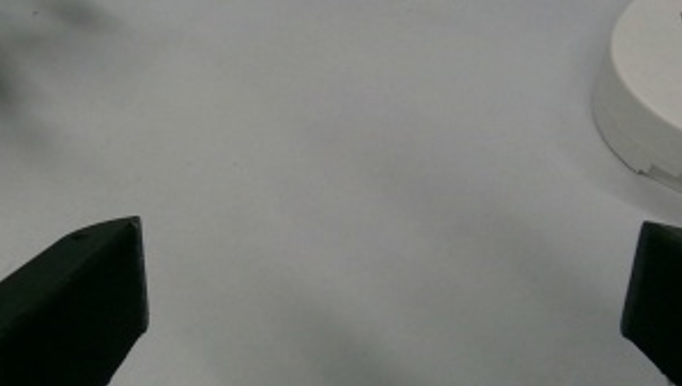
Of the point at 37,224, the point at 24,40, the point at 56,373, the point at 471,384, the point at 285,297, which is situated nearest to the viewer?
the point at 56,373

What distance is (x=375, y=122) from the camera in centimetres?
22.7

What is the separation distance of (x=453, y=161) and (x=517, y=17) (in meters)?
0.10

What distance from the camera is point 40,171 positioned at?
25.0 centimetres

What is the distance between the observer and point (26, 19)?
34.6 cm

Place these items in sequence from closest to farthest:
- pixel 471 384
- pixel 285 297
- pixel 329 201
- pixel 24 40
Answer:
1. pixel 471 384
2. pixel 285 297
3. pixel 329 201
4. pixel 24 40

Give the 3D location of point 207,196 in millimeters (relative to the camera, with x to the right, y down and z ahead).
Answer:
(-59, 2, 220)

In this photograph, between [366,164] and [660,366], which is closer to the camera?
[660,366]

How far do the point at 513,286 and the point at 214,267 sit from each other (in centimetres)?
11.2

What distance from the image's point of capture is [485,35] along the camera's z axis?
0.807ft

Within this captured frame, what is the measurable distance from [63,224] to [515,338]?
0.650ft

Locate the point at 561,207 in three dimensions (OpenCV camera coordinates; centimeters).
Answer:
(8.1, 0.6, 18.5)

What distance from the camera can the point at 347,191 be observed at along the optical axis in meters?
0.21

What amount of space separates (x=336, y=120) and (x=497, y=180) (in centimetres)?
7.8

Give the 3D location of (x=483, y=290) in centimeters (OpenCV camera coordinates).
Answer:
(4.9, 3.4, 17.2)

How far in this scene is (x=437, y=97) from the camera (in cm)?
22.8

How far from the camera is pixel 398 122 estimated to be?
0.22m

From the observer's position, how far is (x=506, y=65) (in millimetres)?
232

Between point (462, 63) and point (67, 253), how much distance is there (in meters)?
0.20

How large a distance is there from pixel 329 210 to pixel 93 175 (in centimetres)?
12.3

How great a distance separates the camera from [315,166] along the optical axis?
0.22 metres

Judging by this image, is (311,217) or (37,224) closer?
(311,217)

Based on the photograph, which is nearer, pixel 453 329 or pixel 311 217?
pixel 453 329
